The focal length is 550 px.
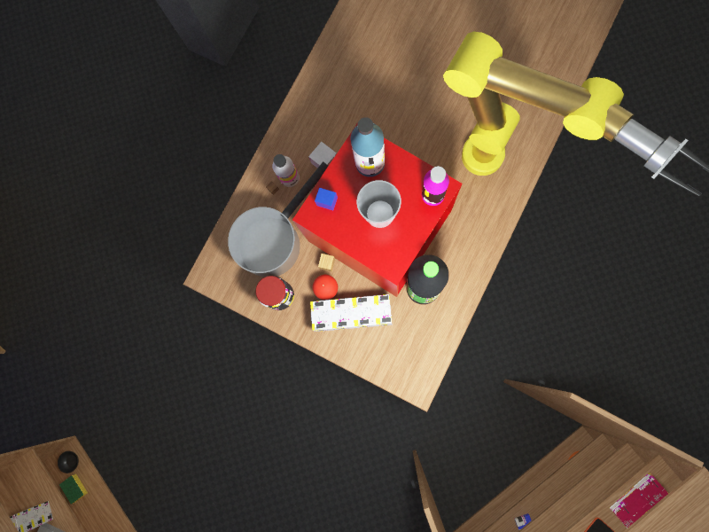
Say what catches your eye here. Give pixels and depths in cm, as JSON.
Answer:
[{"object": "pot", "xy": [268, 235], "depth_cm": 146.6}, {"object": "block", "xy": [326, 262], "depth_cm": 141.0}, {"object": "bottle", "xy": [285, 170], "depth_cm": 138.2}]

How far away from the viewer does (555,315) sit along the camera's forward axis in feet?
7.554

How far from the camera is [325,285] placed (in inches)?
54.18

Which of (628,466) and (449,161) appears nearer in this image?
(449,161)

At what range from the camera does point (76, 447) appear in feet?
7.704

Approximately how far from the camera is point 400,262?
3.922ft

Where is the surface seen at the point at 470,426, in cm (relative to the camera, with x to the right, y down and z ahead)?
(47.8, 66.4, 225.4)

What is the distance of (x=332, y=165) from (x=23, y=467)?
1762 mm

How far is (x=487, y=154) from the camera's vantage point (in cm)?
136.4

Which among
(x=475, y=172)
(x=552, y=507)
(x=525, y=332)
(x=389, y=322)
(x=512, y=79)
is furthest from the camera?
(x=525, y=332)

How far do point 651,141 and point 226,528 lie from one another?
210.3 cm

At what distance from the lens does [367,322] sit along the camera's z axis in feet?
4.415

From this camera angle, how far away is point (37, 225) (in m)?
2.537

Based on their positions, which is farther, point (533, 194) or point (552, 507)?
point (533, 194)

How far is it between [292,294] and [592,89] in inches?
32.54

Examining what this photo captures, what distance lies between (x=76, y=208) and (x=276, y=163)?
5.287ft

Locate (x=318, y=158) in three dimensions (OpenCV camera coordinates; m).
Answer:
(-0.095, -0.284, 1.440)

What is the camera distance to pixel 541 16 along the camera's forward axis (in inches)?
59.69
